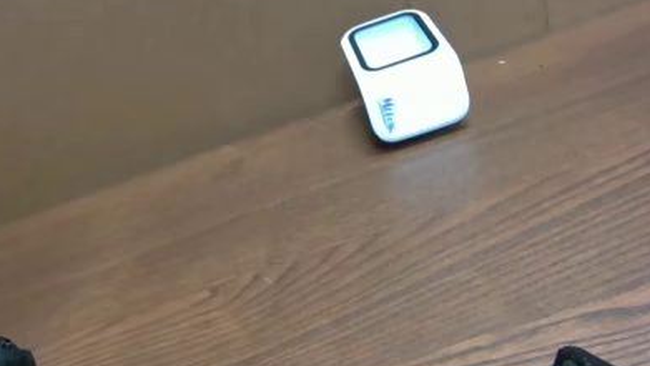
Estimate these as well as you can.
Q1. Need to know the nearer one: the spot at (428,203) or the spot at (341,89).
A: the spot at (428,203) B: the spot at (341,89)
A1. A: the spot at (428,203)

Q2. How far does the spot at (477,208) lie from the point of view of this shot?
A: 26.2 centimeters B: 17.3 centimeters C: 59.8 centimeters D: 39.6 centimeters
A2. D: 39.6 centimeters

Q3. Please tell me the depth of the spot at (120,180) as seen from the camera.
A: 38.2 centimeters B: 64.1 centimeters
A3. B: 64.1 centimeters

Q4. For the log: distance between the spot at (100,167) and the spot at (477,208)?
A: 45.3 centimeters B: 76.7 centimeters
A4. A: 45.3 centimeters

Q5. Estimate the distance between the camera and the spot at (100,167).
A: 129.1 centimeters B: 63.6 centimeters C: 31.4 centimeters
A5. B: 63.6 centimeters

Q6. Calculate the distance from the spot at (120,180) to the spot at (208,296).
A: 54.1 centimeters B: 17.1 centimeters C: 9.6 centimeters D: 30.4 centimeters
A6. D: 30.4 centimeters

Q7. how far away is the spot at (208,296) from the camera in this shot
A: 82.6 centimeters B: 39.8 centimeters C: 354.7 centimeters D: 171.1 centimeters
A7. B: 39.8 centimeters

